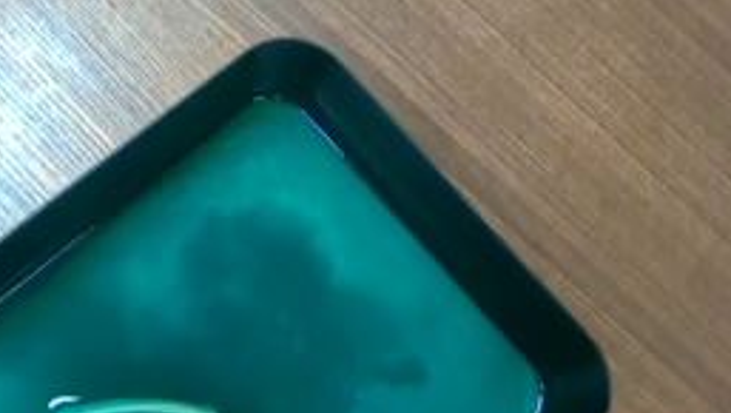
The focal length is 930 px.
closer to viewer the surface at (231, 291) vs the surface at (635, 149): surface at (231, 291)
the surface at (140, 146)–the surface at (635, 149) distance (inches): 9
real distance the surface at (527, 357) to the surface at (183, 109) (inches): 7
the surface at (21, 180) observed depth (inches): 13
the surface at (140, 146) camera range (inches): 13
